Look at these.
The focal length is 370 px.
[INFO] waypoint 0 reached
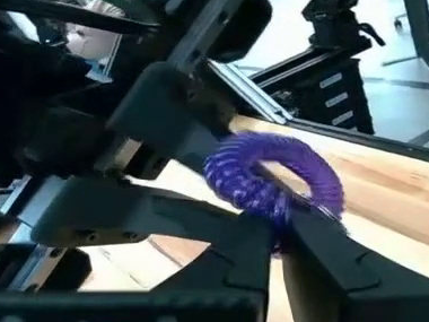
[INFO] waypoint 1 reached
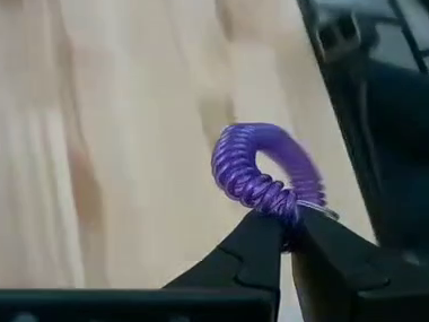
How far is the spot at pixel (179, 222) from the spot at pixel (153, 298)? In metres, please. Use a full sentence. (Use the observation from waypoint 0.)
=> The actual distance between the spot at pixel (179, 222) and the spot at pixel (153, 298) is close to 0.127 meters.
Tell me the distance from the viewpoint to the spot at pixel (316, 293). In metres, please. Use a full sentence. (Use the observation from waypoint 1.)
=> The spot at pixel (316, 293) appears at a camera distance of 0.083 meters.
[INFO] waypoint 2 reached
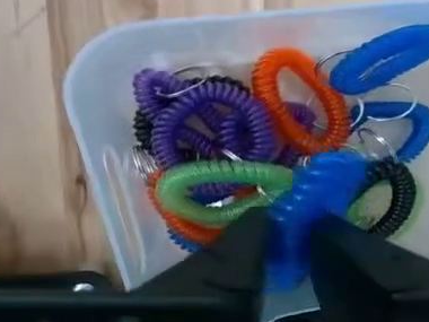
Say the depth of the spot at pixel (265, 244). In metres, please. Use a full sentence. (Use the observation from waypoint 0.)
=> The photo places the spot at pixel (265, 244) at a depth of 0.076 meters.
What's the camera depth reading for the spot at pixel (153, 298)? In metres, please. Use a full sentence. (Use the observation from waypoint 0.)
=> The spot at pixel (153, 298) appears at a camera distance of 0.035 meters.
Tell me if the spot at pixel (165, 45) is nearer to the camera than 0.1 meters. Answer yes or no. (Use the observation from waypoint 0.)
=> No
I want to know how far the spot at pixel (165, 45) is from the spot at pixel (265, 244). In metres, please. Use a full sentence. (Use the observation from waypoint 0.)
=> Measured point to point, the spot at pixel (165, 45) and the spot at pixel (265, 244) are 0.113 meters apart.
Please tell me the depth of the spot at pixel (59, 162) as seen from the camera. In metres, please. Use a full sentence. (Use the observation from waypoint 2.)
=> The camera sees the spot at pixel (59, 162) at a depth of 0.200 meters.
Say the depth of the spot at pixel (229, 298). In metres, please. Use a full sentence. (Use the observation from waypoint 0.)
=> Seen from the camera, the spot at pixel (229, 298) lies at a depth of 0.037 meters.
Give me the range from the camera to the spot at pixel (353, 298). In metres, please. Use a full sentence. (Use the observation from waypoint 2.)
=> The spot at pixel (353, 298) lies at roughly 0.060 meters from the camera.
